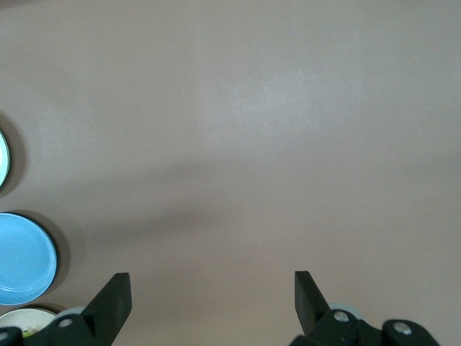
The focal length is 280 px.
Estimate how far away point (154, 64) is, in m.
0.54
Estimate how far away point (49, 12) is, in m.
0.52
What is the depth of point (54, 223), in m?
0.58
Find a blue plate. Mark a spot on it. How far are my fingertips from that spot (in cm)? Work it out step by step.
Where the fingertips would meet: at (213, 275), depth ≈ 16.4 cm
Blue plate: at (27, 252), depth ≈ 57.7 cm
Ahead = object depth - fingertip depth = 57.7 - 16.4 = 41.3 cm
Right of the fingertips ≈ -41.7 cm
Down from the fingertips ≈ 10.4 cm
Total distance = √(ahead² + right² + down²) = √(41.3² + (-41.7)² + 10.4²) = 59.6 cm
